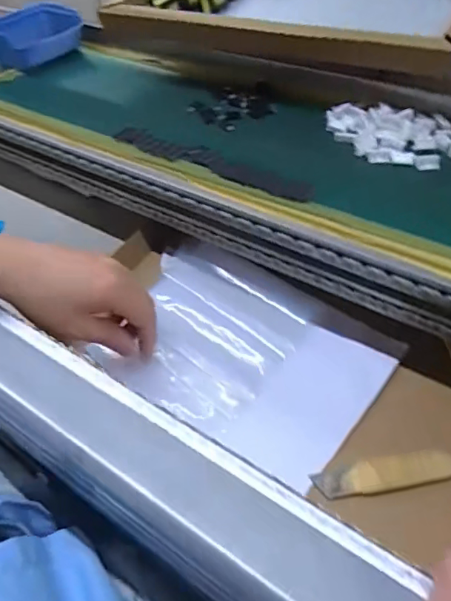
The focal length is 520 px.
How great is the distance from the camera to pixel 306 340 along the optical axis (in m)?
0.44

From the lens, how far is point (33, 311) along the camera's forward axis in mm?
382

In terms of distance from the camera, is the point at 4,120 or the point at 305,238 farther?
the point at 4,120

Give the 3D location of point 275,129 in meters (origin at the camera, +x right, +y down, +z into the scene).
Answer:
(0.050, -0.170, 0.497)

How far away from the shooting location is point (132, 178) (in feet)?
1.55

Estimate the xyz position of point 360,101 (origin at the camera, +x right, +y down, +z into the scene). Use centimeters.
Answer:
(13.2, -19.6, 48.4)

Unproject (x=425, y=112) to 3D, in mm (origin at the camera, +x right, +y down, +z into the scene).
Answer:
(186, -175, 456)

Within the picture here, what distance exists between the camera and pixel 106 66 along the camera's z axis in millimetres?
648

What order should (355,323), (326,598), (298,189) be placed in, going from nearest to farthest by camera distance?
1. (326,598)
2. (298,189)
3. (355,323)

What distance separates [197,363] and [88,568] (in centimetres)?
15.8

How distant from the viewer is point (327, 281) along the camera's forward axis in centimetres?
39.8

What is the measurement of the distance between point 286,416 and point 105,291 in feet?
0.54

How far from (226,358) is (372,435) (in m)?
0.13

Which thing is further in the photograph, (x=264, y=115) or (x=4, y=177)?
(x=4, y=177)

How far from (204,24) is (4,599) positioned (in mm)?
486

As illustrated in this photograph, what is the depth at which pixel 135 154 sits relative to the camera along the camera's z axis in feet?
1.55

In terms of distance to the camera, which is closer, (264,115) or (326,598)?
(326,598)

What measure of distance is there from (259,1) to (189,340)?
1.256 ft

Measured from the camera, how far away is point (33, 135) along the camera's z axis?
21.22 inches

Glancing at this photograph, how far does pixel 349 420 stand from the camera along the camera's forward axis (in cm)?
38.4

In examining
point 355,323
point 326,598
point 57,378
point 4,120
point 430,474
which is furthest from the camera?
point 4,120

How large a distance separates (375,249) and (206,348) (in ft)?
0.56

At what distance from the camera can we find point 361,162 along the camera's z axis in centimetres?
43.8
